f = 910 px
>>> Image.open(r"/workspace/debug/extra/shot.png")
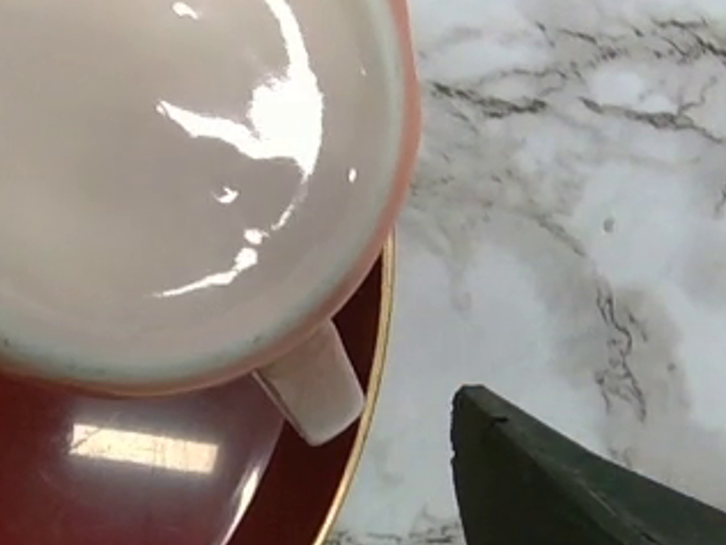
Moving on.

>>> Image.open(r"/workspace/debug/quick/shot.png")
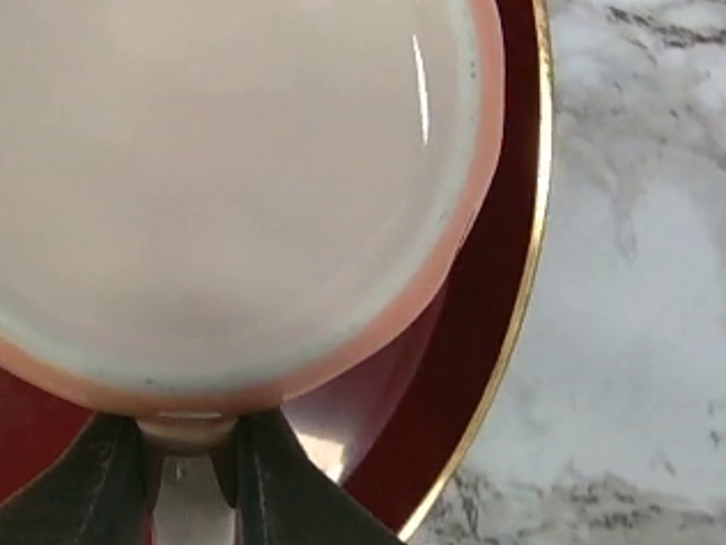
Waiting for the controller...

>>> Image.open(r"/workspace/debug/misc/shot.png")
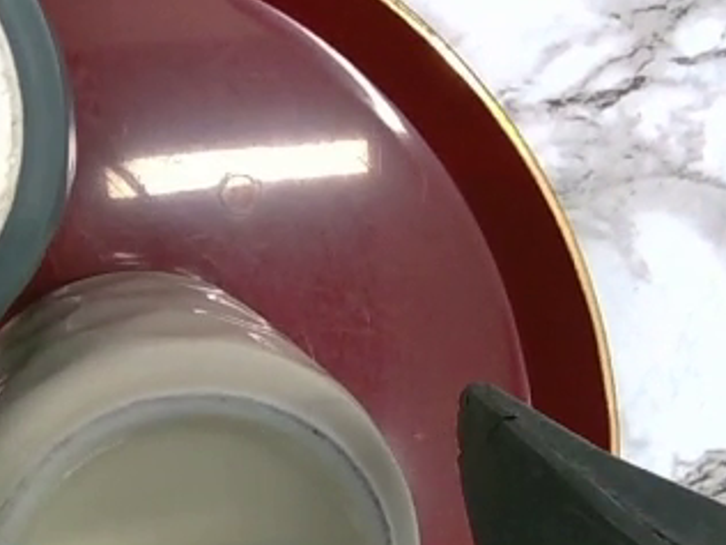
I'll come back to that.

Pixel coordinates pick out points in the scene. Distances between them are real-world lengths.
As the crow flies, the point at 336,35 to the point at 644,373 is 13 cm.
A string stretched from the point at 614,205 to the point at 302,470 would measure 16 cm.
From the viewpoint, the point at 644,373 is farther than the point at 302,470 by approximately 14 cm.
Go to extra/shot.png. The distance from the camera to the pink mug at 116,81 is 11 cm.
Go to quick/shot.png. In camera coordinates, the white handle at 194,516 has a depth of 13 cm.
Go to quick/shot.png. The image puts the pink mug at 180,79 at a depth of 10 cm.
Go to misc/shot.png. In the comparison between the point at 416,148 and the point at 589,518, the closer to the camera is the point at 589,518.
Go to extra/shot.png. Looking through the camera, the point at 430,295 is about 24 cm away.
